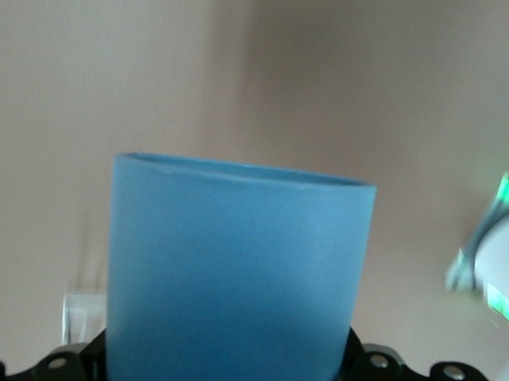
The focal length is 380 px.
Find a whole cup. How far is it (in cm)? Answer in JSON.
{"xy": [236, 259], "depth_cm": 8.4}
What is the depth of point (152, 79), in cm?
37.6
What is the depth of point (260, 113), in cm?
41.1
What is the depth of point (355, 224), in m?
0.096
